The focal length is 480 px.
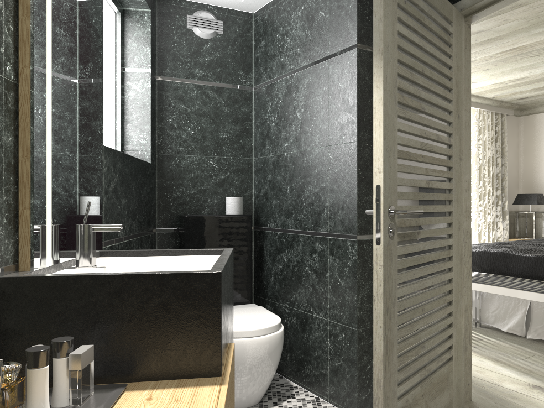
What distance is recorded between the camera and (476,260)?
15.7 feet

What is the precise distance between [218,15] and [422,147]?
2223mm

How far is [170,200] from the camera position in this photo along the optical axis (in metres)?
3.75

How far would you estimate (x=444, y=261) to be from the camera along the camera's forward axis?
8.79ft

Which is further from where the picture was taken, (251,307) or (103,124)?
(251,307)

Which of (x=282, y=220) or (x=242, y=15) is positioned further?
(x=242, y=15)

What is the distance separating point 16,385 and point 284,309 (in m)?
24.6

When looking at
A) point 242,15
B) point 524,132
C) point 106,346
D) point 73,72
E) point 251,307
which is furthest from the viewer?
point 524,132

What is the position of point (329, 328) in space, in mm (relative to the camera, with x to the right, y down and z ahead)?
(363, 783, 3027)

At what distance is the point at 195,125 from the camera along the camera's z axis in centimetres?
381

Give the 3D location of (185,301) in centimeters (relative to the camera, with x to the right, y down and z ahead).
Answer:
(-26, 29, 152)

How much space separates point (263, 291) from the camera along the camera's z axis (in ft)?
12.5

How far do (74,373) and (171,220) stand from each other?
3.15 m

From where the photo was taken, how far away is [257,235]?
3906mm

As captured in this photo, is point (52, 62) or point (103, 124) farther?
point (103, 124)

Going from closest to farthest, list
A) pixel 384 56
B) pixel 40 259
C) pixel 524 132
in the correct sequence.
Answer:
pixel 40 259 < pixel 384 56 < pixel 524 132

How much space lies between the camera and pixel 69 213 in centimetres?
191

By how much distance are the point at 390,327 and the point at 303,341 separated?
1271mm

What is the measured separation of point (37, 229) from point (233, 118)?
95.3 inches

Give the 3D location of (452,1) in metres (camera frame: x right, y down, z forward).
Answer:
(1.14, -1.28, 2.92)

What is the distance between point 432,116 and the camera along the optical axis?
254cm

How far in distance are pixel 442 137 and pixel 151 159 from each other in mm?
2014

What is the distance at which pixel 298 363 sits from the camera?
3361mm
